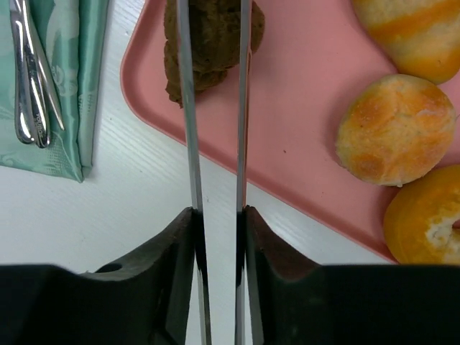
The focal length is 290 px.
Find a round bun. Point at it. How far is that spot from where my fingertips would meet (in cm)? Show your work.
Where the fingertips would meet: at (221, 211), depth ≈ 14.9 cm
Round bun: at (397, 129), depth ≈ 16.0 cm
Ahead = object depth − fingertip depth = 16.0 − 14.9 = 1.1 cm
Right of the fingertips ≈ 9.9 cm
Down from the fingertips ≈ -4.5 cm
Total distance = √(ahead² + right² + down²) = √(1.1² + 9.9² + (-4.5)²) = 10.9 cm
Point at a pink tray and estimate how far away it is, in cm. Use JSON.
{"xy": [315, 60], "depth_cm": 19.0}
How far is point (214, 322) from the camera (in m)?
0.260
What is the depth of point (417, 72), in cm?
16.6
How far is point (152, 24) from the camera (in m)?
0.197
